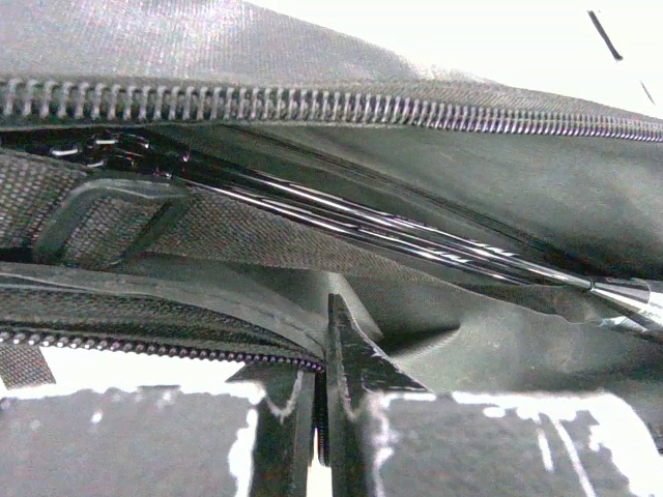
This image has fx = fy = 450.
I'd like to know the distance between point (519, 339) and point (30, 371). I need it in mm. roughly 241 mm
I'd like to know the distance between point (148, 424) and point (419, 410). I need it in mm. roughly 20 mm
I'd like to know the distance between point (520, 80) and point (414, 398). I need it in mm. roughly 307 mm
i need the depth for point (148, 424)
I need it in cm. roughly 3.2 cm
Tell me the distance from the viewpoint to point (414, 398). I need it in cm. roughly 3.3 cm
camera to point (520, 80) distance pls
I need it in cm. roughly 29.1 cm
